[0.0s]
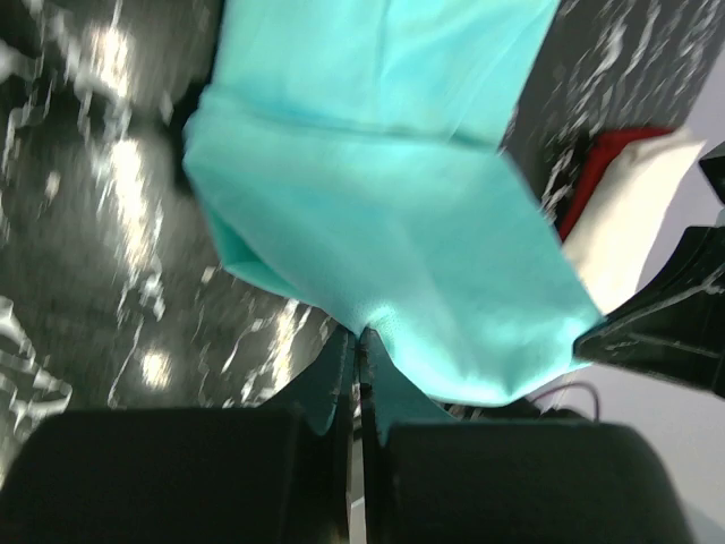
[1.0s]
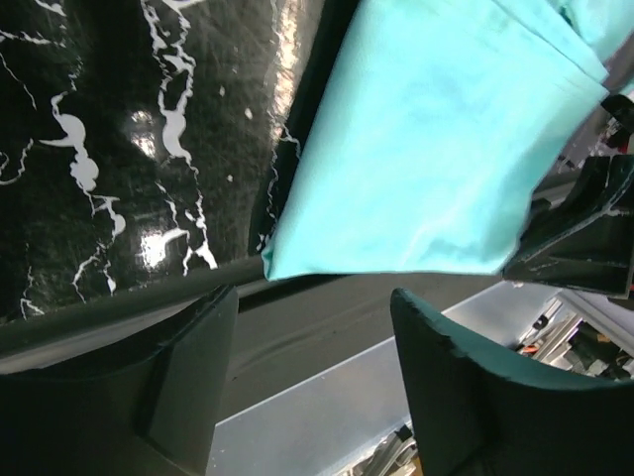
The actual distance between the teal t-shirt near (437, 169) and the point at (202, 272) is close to 0.150 m.
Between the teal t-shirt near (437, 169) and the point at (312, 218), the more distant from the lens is the teal t-shirt near (437, 169).
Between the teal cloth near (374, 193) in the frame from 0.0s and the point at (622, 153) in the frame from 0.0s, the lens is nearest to the teal cloth near (374, 193) in the frame from 0.0s.
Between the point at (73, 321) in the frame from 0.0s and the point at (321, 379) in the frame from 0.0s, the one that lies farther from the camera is the point at (73, 321) in the frame from 0.0s.
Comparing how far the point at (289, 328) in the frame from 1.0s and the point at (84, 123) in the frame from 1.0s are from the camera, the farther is the point at (289, 328) in the frame from 1.0s.
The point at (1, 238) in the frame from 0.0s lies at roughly 0.189 m from the camera.
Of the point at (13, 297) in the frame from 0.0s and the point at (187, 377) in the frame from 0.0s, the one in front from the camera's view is the point at (13, 297) in the frame from 0.0s.
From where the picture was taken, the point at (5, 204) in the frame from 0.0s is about 0.184 m away.
